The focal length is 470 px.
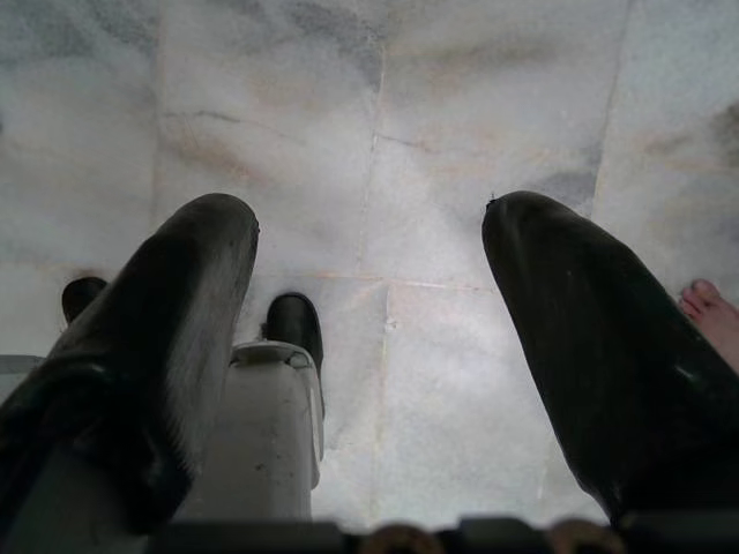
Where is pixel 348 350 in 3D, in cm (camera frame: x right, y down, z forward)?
(-2.8, 11.0, 63.4)

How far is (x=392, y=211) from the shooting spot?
622 millimetres

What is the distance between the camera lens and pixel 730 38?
647 millimetres

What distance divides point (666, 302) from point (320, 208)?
1.860 feet

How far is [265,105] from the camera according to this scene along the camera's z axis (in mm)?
600

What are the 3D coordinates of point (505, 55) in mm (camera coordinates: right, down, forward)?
(183, -285, 619)

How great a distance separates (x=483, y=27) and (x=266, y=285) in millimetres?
448

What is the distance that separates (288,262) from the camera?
2.028 ft

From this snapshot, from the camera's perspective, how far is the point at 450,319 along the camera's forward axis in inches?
25.17

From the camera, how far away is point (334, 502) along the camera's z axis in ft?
2.155

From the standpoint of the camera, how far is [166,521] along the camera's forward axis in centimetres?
7.3

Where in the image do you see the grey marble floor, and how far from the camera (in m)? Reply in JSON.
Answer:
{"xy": [381, 139], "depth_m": 0.613}

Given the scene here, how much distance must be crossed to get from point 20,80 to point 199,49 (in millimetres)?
223

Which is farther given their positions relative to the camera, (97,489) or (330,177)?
(330,177)

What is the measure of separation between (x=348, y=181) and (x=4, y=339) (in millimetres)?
491

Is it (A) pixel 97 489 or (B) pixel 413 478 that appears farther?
(B) pixel 413 478

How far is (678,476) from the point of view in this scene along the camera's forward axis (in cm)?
6.6
